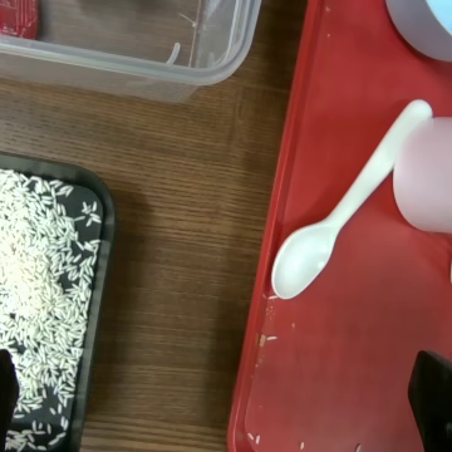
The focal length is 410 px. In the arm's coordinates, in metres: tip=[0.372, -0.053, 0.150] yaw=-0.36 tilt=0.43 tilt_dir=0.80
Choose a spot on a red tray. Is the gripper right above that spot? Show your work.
Red tray: pixel (320, 401)
Where the gripper would land: (168, 263)
Error right in the image ≈ 0.106 m
Error up in the image ≈ -0.098 m
Image right, in the arm's axes = (cos(yaw), sin(yaw)) = (cos(-0.36), sin(-0.36)) = (0.936, -0.352)
Image up, in the arm's axes = (-sin(yaw), cos(yaw)) = (0.352, 0.936)
Move = error right × image right + error up × image up = 0.106 × (0.936, -0.352) + (-0.098) × (0.352, 0.936) = (0.065, -0.129) m
Goal = tip + move = (0.372, -0.053) + (0.065, -0.129) = (0.437, -0.182) m
Distance to move = √(0.065² + (-0.129)²) = 0.144 m
Lined up (within 0.02 m)? 0.144 ≥ 0.02, so no
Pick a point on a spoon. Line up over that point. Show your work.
Spoon: pixel (304, 255)
Where the gripper would land: (168, 263)
Error right in the image ≈ 0.087 m
Error up in the image ≈ 0.005 m
Image right, in the arm's axes = (cos(yaw), sin(yaw)) = (cos(-0.36), sin(-0.36)) = (0.936, -0.352)
Image up, in the arm's axes = (-sin(yaw), cos(yaw)) = (0.352, 0.936)
Move = error right × image right + error up × image up = 0.087 × (0.936, -0.352) + 0.005 × (0.352, 0.936) = (0.083, -0.026) m
Goal = tip + move = (0.372, -0.053) + (0.083, -0.026) = (0.455, -0.079) m
Distance to move = √(0.083² + (-0.026)²) = 0.087 m
Already lined up (within 0.02 m)? 0.087 ≥ 0.02, so no
